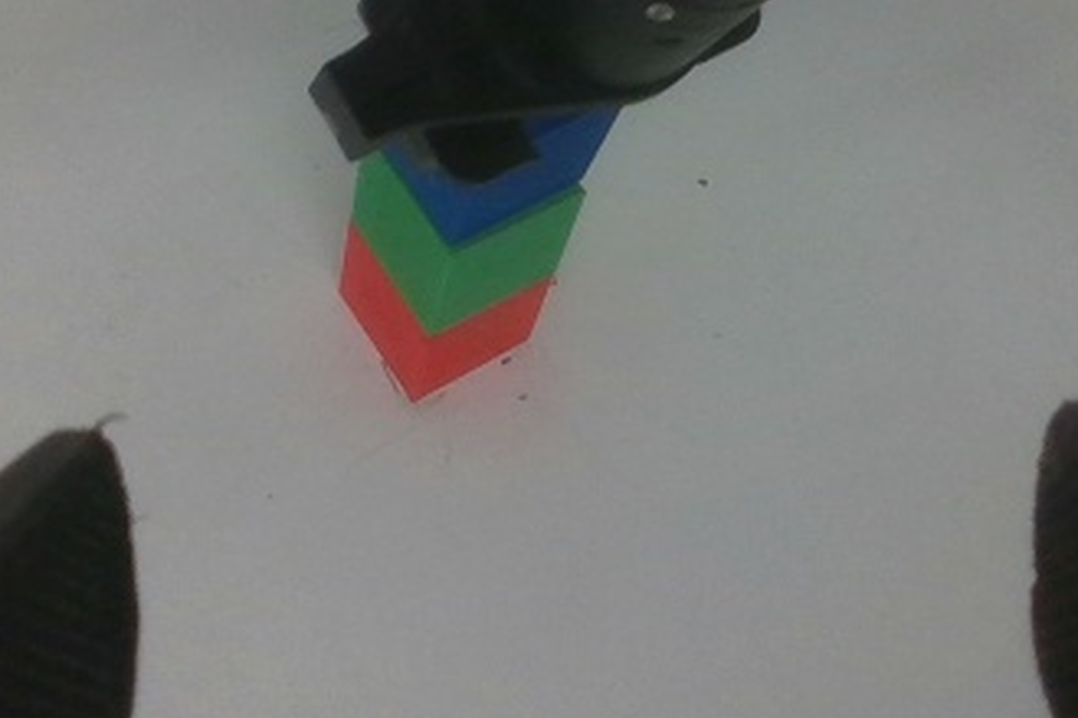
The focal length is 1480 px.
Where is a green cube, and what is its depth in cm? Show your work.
Pixel: (480, 273)
Endpoints: (365, 238), (556, 268)
Apparent span = sqrt((556 - 365)**2 + (268 - 238)**2) = 193 px
Real span ~ 6.2 cm
Depth = focal length * real span / apparent span = 1480 * 6.2 / 193 = 47.5 cm
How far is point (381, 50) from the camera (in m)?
0.341
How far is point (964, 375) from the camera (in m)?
0.565
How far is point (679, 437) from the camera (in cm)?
52.6
